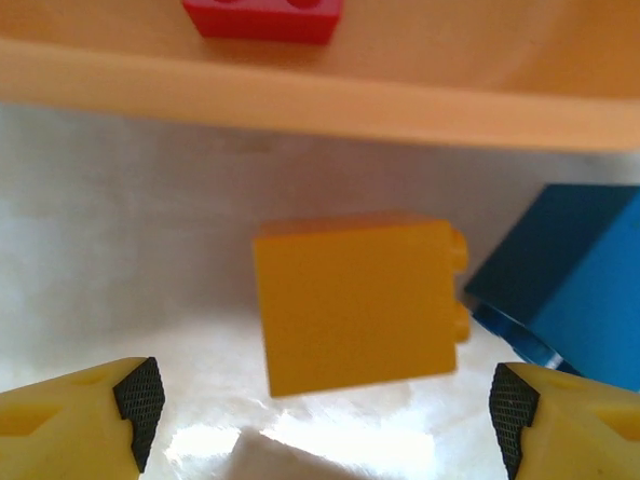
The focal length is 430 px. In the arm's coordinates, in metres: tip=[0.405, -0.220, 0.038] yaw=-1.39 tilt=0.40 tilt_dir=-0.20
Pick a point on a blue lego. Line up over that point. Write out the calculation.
Blue lego: pixel (589, 277)
Going straight down, the gripper lands at: (326, 381)
Offset right in the picture: about 0.053 m
Offset up in the picture: about 0.024 m
Picture right, in the arm's axes = (cos(yaw), sin(yaw)) = (cos(-1.39), sin(-1.39)) = (0.180, -0.984)
Picture up, in the arm's axes = (-sin(yaw), cos(yaw)) = (0.984, 0.180)
Move = offset right * picture right + offset up * picture up = 0.053 * (0.180, -0.984) + 0.024 * (0.984, 0.180) = (0.033, -0.048) m
Target = tip + move = (0.405, -0.220) + (0.033, -0.048) = (0.438, -0.268) m
Length of the move = sqrt(0.033^2 + (-0.048)^2) = 0.058 m
Already lined up (within 0.02 m)? 0.058 >= 0.02, so no
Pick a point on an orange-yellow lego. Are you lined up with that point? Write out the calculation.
Orange-yellow lego: pixel (357, 304)
Going straight down, the gripper lands at: (326, 381)
Offset right in the picture: about 0.004 m
Offset up in the picture: about 0.020 m
Picture right, in the arm's axes = (cos(yaw), sin(yaw)) = (cos(-1.39), sin(-1.39)) = (0.180, -0.984)
Picture up, in the arm's axes = (-sin(yaw), cos(yaw)) = (0.984, 0.180)
Move = offset right * picture right + offset up * picture up = 0.004 * (0.180, -0.984) + 0.020 * (0.984, 0.180) = (0.020, 0.000) m
Target = tip + move = (0.405, -0.220) + (0.020, 0.000) = (0.425, -0.220) m
Length of the move = sqrt(0.020^2 + 0.000^2) = 0.02000 m
Lined up (within 0.02 m)? 0.02000 >= 0.02, so no
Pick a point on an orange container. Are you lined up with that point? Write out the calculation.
Orange container: pixel (309, 94)
Going straight down, the gripper lands at: (326, 381)
Offset right in the picture: about -0.010 m
Offset up in the picture: about 0.052 m
Picture right, in the arm's axes = (cos(yaw), sin(yaw)) = (cos(-1.39), sin(-1.39)) = (0.180, -0.984)
Picture up, in the arm's axes = (-sin(yaw), cos(yaw)) = (0.984, 0.180)
Move = offset right * picture right + offset up * picture up = -0.010 * (0.180, -0.984) + 0.052 * (0.984, 0.180) = (0.049, 0.019) m
Target = tip + move = (0.405, -0.220) + (0.049, 0.019) = (0.454, -0.201) m
Length of the move = sqrt(0.049^2 + 0.019^2) = 0.053 m
Lined up (within 0.02 m)? 0.053 >= 0.02, so no
